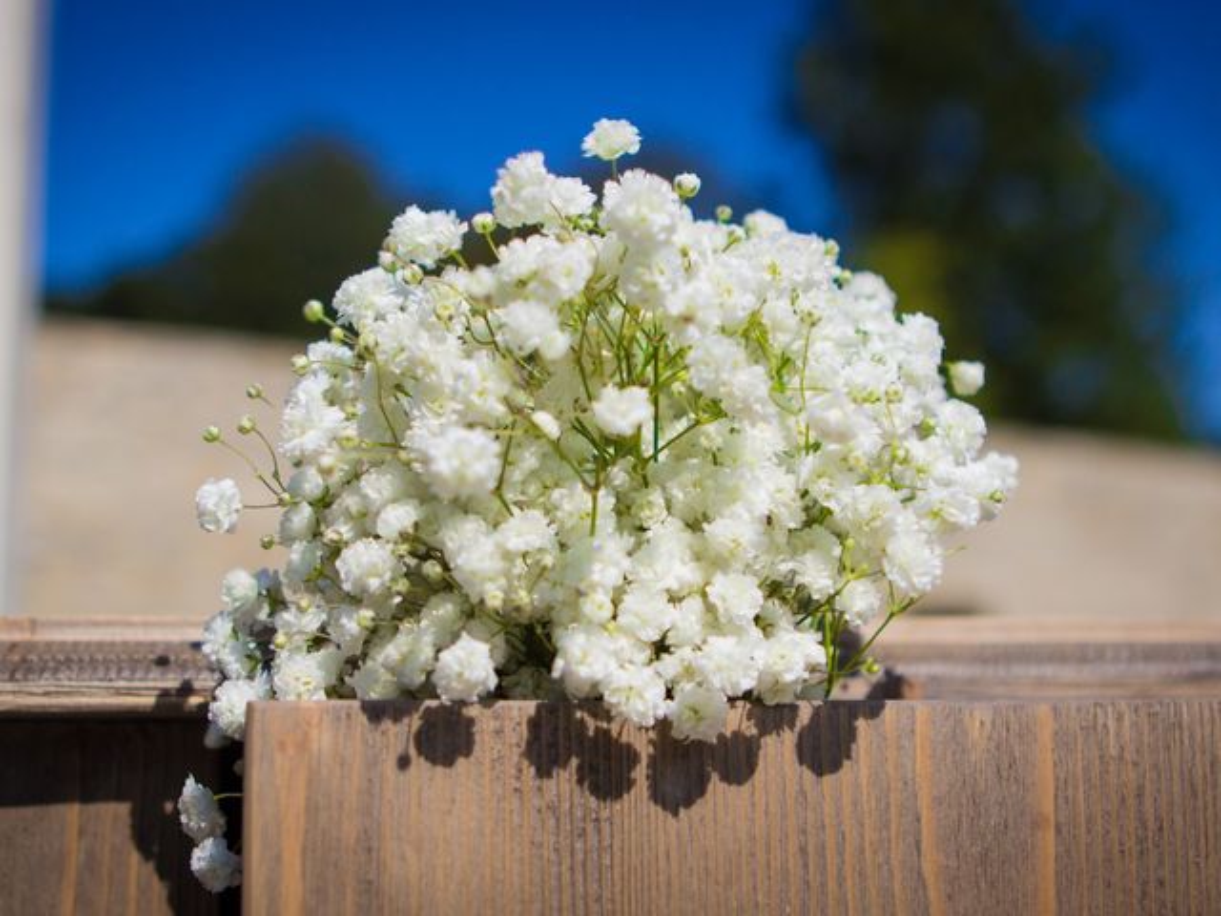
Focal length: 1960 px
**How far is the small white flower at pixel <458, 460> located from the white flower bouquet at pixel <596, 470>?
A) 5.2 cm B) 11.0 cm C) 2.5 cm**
C

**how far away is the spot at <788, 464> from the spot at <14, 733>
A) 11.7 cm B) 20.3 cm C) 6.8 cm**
A

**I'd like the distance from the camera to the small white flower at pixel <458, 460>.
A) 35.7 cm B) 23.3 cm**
B

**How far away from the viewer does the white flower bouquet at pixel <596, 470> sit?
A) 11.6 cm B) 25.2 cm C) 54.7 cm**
B

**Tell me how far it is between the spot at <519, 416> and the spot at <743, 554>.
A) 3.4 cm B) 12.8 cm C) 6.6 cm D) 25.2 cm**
A

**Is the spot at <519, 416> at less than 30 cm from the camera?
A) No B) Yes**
B

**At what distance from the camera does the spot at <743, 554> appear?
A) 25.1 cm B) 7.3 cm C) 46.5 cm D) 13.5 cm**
A

